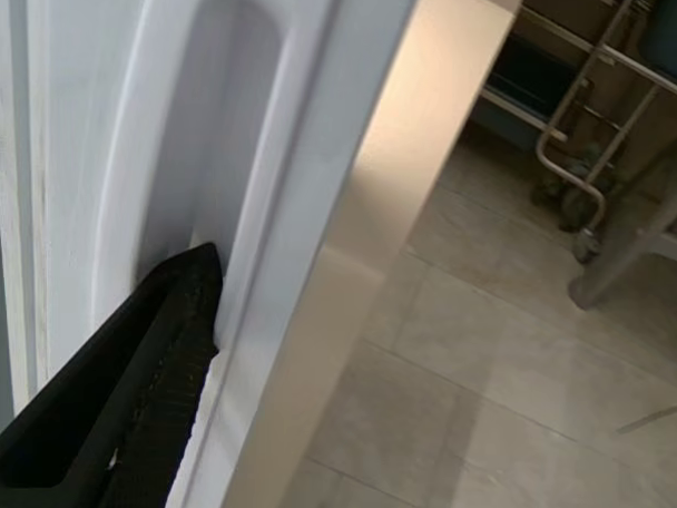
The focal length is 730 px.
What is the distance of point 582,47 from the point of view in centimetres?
162.8

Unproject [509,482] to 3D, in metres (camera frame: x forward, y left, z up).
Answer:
(1.453, -0.351, -0.474)

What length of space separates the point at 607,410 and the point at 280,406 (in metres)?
1.44

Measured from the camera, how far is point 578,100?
5.652 ft

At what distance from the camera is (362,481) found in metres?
1.36

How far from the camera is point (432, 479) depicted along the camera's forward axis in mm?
1406

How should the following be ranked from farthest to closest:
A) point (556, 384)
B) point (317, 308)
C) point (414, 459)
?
point (556, 384)
point (414, 459)
point (317, 308)

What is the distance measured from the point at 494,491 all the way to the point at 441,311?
434mm

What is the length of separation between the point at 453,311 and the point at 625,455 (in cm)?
51.9

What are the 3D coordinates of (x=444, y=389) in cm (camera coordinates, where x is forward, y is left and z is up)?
(154.7, -22.8, -29.3)

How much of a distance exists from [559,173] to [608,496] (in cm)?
79.1

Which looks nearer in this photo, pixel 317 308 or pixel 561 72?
pixel 317 308

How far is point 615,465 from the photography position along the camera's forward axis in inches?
61.74

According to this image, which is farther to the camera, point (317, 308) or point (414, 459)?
point (414, 459)

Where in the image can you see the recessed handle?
(212, 143)

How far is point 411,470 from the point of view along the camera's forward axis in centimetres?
140.3

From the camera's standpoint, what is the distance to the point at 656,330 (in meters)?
1.88

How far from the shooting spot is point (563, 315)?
1.80 m
